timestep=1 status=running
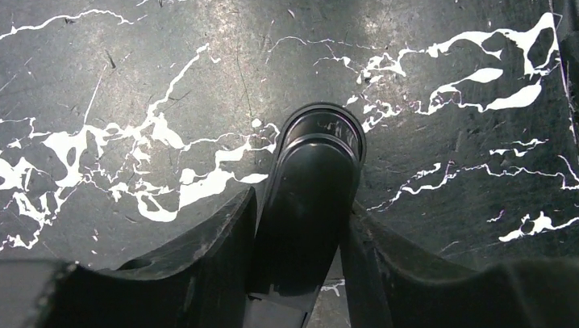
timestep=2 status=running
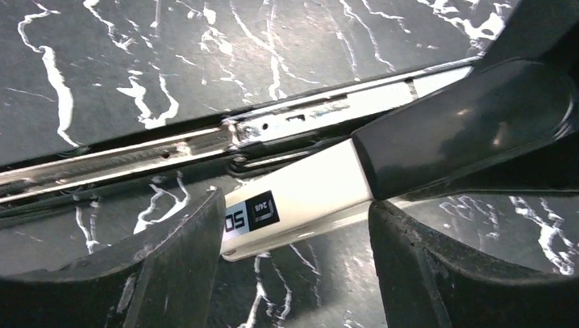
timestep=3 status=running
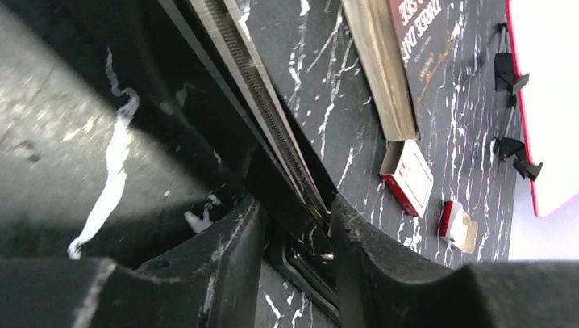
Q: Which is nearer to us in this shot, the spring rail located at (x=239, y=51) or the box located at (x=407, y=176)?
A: spring rail
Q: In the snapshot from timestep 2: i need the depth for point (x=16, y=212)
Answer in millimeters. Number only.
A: 172
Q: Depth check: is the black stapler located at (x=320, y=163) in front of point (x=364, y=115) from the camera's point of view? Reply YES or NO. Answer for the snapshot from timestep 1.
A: YES
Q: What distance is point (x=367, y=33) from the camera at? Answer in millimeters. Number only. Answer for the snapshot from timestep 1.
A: 160
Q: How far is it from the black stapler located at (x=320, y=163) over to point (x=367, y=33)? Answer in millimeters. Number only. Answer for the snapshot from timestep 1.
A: 84
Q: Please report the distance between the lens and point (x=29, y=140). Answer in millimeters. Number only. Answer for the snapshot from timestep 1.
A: 177
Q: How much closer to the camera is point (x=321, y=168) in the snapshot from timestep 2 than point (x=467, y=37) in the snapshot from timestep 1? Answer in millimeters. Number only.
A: 31
